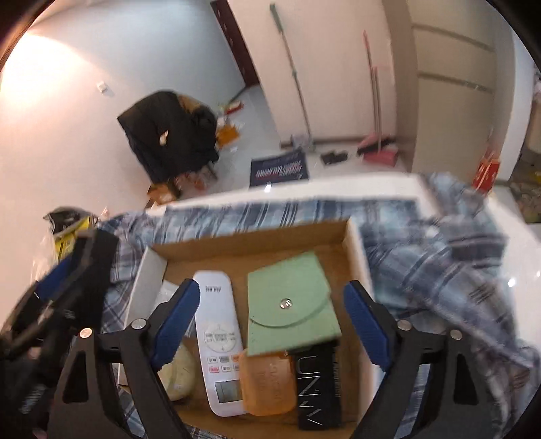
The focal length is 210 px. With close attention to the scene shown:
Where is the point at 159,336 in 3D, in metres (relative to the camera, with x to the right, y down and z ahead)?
(-0.043, 0.043, 0.065)

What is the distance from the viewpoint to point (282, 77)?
45.15 inches

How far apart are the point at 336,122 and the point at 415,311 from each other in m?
1.499

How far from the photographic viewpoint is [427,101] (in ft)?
2.093

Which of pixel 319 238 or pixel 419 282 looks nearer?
pixel 419 282

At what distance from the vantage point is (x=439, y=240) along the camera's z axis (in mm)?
151

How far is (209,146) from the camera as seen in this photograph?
134.0 cm

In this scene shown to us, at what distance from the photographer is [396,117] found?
3.682ft

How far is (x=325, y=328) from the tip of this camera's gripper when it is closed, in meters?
0.053

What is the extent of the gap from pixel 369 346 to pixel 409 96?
124.9 centimetres

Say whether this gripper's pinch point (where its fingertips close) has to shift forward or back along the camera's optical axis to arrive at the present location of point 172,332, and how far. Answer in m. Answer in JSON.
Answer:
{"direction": "back", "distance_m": 0.055}

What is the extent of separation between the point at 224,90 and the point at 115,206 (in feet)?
8.581

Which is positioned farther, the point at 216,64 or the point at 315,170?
the point at 216,64

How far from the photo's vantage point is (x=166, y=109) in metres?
1.044

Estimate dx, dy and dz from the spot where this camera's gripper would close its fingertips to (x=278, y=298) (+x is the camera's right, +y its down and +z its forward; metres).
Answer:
(0.006, 0.023, 0.034)

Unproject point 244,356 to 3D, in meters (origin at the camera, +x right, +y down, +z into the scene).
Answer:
(-0.021, 0.110, 0.149)

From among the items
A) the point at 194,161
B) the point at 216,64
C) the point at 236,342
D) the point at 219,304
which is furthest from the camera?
the point at 216,64

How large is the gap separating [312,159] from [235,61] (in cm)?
330.7

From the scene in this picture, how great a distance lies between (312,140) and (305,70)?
57.0 centimetres

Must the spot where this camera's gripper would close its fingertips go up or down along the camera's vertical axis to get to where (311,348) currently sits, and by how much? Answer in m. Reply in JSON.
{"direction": "down", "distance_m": 0.057}

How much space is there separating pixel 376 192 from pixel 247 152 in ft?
5.699

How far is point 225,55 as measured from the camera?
9.145 ft

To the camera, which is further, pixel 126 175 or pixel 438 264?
pixel 126 175

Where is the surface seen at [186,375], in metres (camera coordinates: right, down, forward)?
(-0.075, 0.134, 0.140)

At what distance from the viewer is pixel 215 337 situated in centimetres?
15.9

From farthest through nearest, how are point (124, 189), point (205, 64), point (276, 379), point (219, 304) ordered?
point (205, 64) > point (124, 189) > point (219, 304) > point (276, 379)

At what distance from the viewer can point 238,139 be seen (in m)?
2.048
